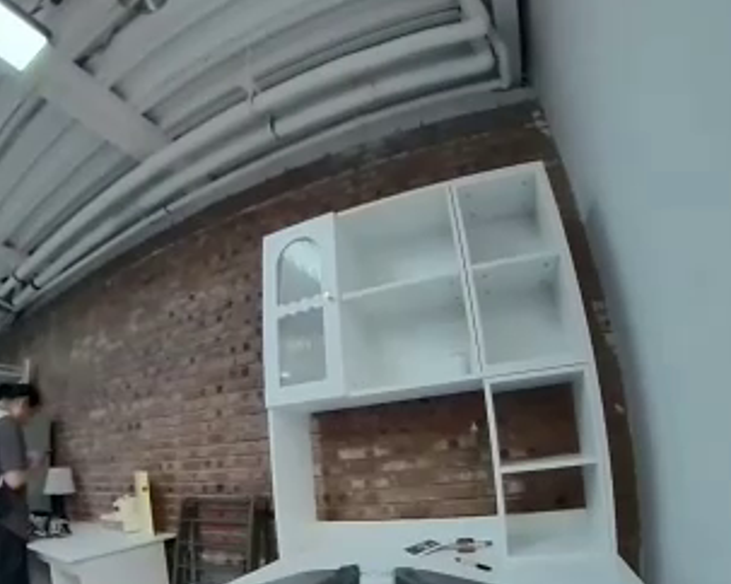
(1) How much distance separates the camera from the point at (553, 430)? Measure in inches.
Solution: 41.9 in
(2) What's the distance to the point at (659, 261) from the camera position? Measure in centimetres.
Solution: 76.7 cm
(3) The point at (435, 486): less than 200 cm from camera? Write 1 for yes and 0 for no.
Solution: 1
